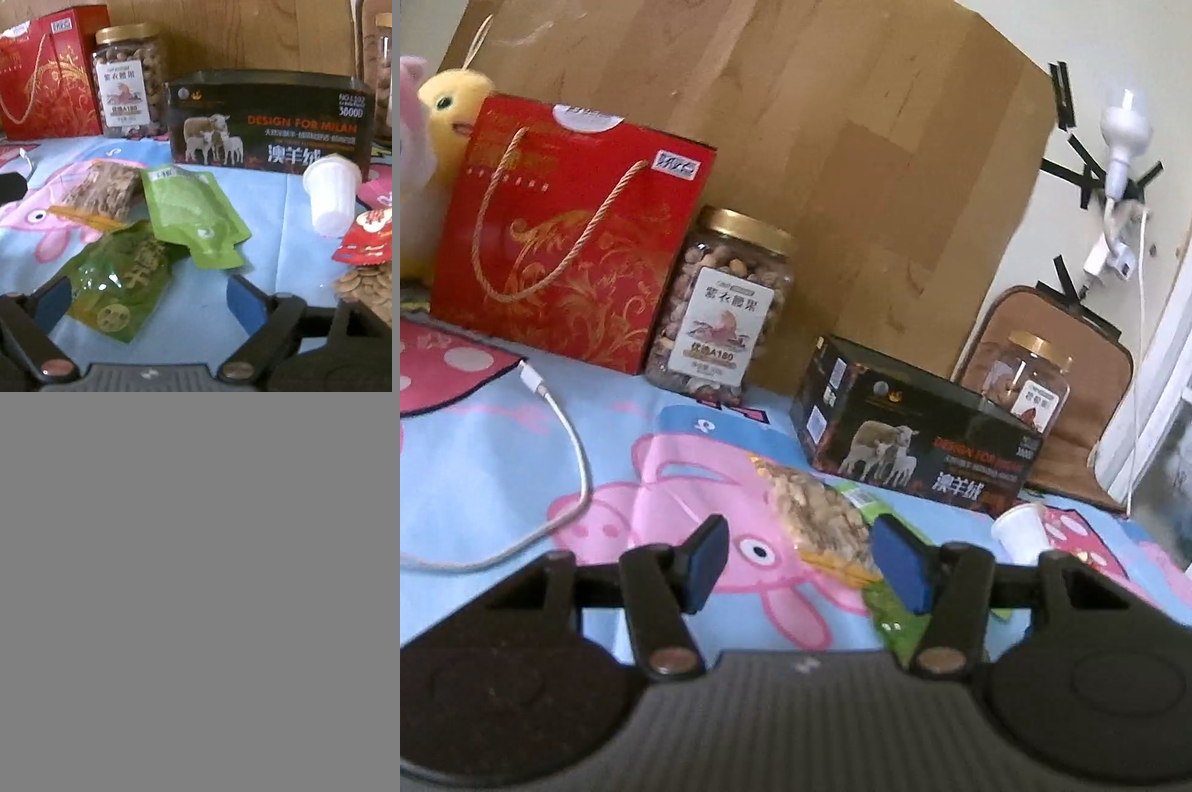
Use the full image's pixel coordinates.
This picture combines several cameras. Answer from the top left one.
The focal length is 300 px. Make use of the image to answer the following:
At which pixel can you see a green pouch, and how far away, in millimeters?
[189, 210], 213 millimeters

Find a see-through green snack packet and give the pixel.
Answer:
(119, 288)

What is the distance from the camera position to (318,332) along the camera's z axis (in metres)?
0.08

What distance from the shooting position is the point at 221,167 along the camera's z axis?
0.29 metres

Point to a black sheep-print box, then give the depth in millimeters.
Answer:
[271,120], 257 millimeters

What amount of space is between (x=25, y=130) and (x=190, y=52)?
0.30 meters

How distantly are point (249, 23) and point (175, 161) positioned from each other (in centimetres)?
26.9

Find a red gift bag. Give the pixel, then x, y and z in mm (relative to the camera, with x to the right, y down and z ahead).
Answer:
(45,75), at (-212, -179, 381)

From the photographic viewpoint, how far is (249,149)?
276 mm

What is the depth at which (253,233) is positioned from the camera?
0.20m

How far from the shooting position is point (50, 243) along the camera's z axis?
0.682ft

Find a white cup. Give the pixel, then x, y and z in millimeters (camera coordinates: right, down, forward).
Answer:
(330,194), at (89, -2, 188)

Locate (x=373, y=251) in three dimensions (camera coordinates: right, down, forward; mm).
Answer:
(102, 30, 150)

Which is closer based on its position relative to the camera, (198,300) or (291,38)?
(198,300)

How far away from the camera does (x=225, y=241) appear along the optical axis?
0.19 metres

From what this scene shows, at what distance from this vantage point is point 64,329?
144 millimetres

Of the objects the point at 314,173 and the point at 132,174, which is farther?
the point at 132,174

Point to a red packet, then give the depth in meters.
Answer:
(369,239), 0.158 meters

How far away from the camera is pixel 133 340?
140 millimetres

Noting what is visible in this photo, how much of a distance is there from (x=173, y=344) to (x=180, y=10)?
459mm

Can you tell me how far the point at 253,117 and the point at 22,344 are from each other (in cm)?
24.7

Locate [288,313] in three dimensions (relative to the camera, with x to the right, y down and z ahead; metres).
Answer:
(0.028, 0.034, 0.083)
